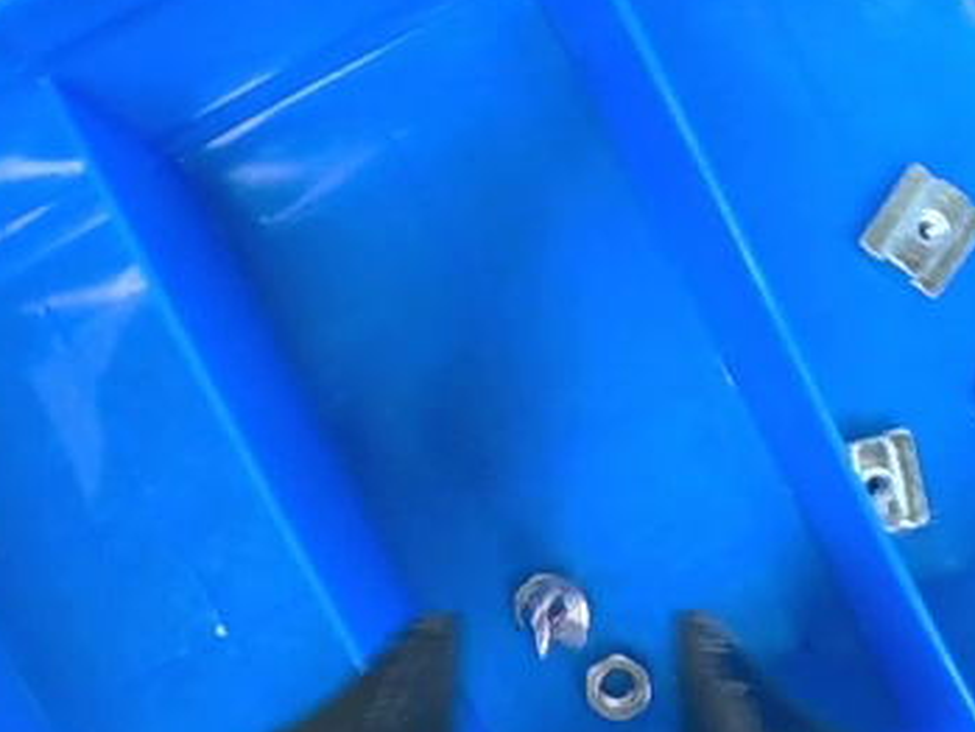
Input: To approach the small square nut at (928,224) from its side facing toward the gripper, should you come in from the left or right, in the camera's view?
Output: left
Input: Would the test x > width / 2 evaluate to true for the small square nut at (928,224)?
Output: yes
